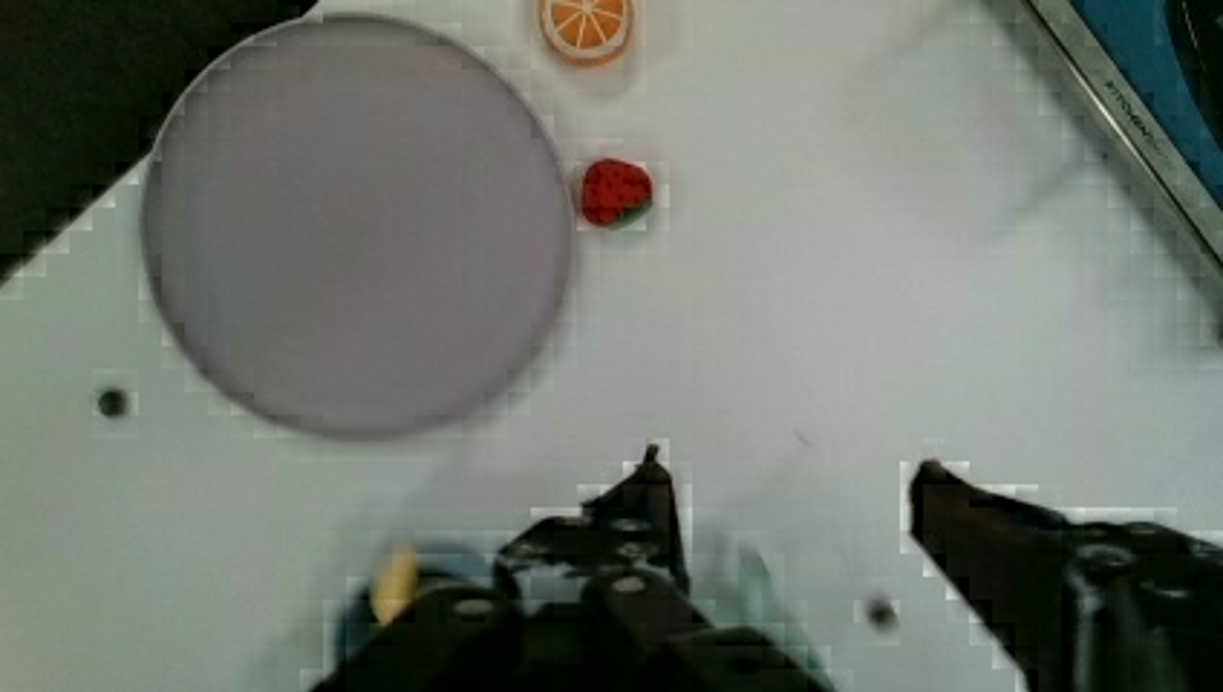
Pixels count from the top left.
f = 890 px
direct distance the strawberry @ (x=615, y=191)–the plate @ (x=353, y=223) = 16 cm
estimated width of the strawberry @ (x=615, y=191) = 4 cm
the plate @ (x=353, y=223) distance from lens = 52 cm
